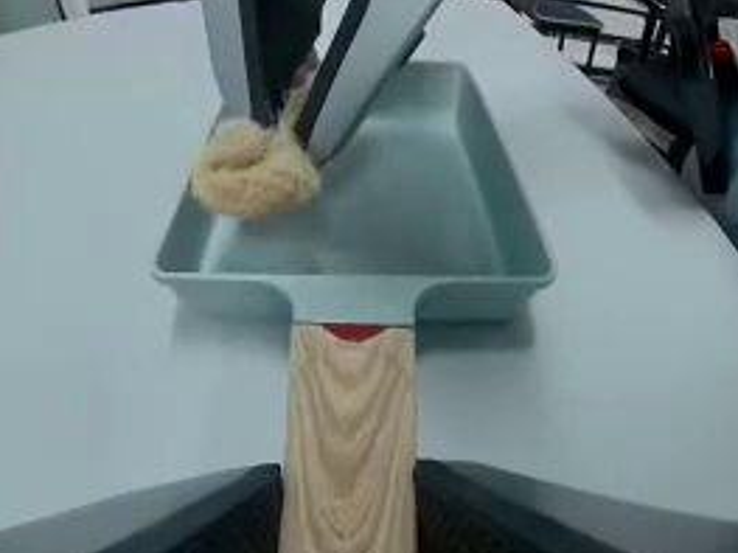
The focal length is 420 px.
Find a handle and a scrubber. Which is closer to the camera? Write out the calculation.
Handle: pixel (346, 495), depth: about 9.8 cm
Scrubber: pixel (253, 175), depth: about 14.8 cm
Compare the depths: 9.8 < 14.8
Closer: handle
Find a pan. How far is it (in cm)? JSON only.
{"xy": [441, 214], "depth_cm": 23.2}
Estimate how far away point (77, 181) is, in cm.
25.2
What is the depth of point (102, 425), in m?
0.153
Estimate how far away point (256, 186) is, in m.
0.148
